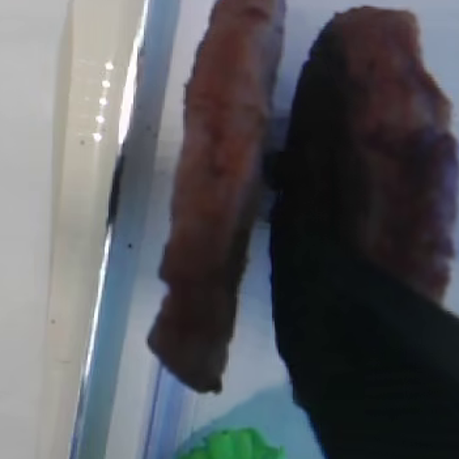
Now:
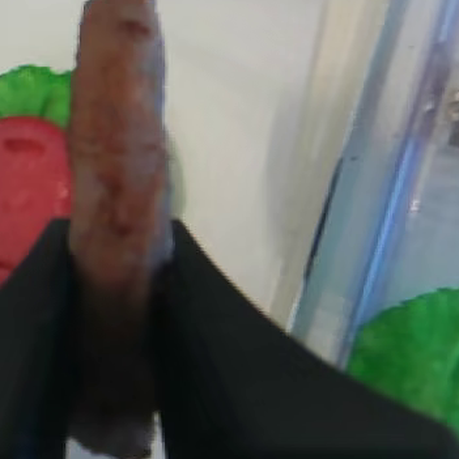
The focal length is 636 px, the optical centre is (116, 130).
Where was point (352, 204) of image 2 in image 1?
[137, 309]
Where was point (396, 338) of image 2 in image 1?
out of view
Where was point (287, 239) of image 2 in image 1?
[62, 369]
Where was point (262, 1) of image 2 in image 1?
out of view
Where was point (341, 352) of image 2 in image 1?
out of view
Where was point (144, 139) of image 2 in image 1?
moved
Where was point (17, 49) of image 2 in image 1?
out of view
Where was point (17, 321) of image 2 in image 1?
on the gripper
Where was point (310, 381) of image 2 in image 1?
on the gripper
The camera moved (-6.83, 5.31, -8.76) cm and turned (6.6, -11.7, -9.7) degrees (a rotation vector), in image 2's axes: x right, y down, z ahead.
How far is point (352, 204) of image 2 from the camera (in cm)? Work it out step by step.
In image 1: (137, 309)
Lens distortion: small
With the camera's turn undone = (137, 309) rotated by (-6.6, 11.7, 9.7) degrees = (233, 409)
Disparity in y = 409 - 204 = 205 px
Pixels from centre = 409 - 130 = 279 px
Depth = (focal length * move down - pixels from centre * move ahead) / disparity = (636 * 5.31 - 279 * (-8.76)) / 205 = (3377.16 - (-2444.04)) / 205 = 5821.2 / 205 = 28.4 cm
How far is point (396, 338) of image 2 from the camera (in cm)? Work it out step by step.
In image 1: out of view, so can't triangulate
Estimated depth: about 26.2 cm
